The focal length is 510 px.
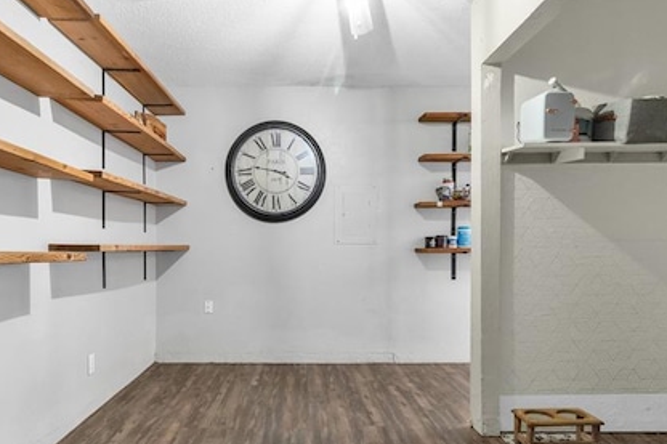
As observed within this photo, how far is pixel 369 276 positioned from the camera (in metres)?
4.48

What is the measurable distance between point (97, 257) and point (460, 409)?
2550 millimetres

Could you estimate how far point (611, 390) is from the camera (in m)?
2.99

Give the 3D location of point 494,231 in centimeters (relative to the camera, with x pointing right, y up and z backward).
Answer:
(89, -6, -292)

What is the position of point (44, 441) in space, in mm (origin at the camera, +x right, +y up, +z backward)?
(-1468, -1113, -2376)

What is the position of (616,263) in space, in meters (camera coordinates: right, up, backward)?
(1.62, -0.25, -3.04)

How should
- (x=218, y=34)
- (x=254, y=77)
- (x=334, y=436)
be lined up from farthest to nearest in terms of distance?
(x=254, y=77) → (x=218, y=34) → (x=334, y=436)

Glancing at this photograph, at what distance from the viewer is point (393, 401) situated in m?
3.40

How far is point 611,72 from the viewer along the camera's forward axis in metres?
3.06

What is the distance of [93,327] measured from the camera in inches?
119

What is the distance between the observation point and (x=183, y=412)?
305 cm

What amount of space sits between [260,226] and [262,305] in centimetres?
70

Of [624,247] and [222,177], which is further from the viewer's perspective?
[222,177]

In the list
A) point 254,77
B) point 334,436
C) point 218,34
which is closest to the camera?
point 334,436

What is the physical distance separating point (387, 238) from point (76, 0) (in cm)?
304

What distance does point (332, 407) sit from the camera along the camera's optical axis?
3231 mm

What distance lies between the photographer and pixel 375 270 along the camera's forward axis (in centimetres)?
449

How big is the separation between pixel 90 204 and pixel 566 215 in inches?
111

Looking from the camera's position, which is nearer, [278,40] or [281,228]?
[278,40]

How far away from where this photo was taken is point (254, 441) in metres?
2.62

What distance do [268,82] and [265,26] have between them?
3.69ft

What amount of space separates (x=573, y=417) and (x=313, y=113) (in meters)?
3.05

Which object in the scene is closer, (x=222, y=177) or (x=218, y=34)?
(x=218, y=34)
